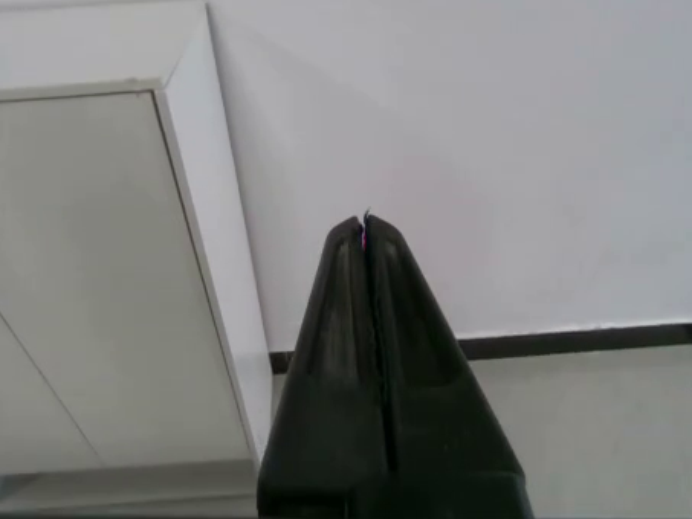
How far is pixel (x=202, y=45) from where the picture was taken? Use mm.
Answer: Around 587 mm.
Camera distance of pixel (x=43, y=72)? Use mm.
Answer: Around 432 mm.
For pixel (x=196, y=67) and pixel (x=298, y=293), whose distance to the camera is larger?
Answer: Pixel (x=298, y=293).
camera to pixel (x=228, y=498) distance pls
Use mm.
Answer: Around 866 mm.
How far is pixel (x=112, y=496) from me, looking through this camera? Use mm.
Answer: Around 883 mm.
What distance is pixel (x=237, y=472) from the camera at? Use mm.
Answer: Around 896 mm.
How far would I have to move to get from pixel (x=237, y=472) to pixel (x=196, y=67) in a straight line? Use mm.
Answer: Around 694 mm.
